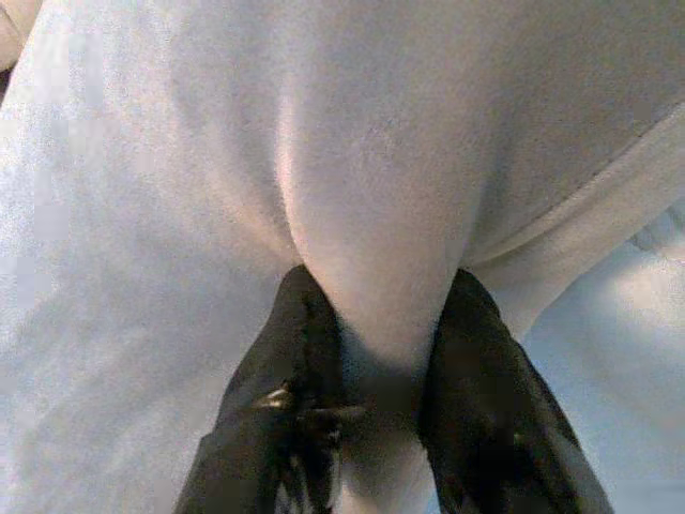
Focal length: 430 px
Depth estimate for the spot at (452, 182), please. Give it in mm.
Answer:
66 millimeters.
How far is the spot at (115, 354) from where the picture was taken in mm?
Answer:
123 millimeters.
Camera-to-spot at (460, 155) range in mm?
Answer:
66 millimeters.
